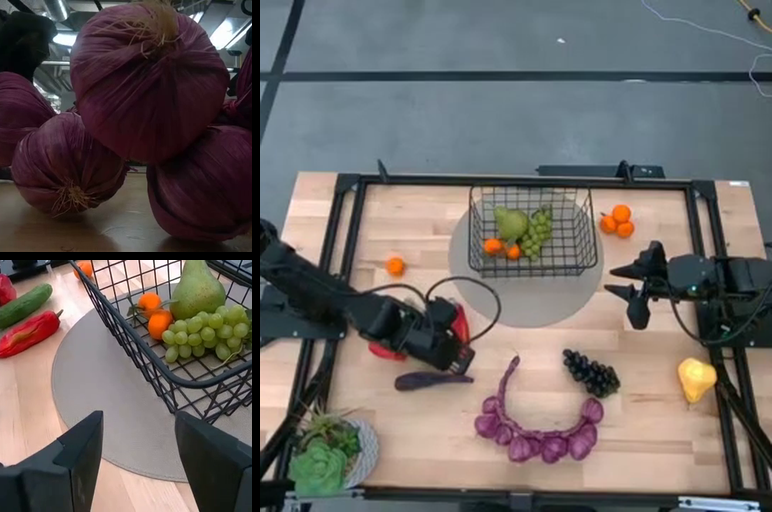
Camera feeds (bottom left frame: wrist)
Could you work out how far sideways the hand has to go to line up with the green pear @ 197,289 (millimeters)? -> Right by 84 millimeters.
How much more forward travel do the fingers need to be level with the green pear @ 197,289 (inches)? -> ~8.2 inches.
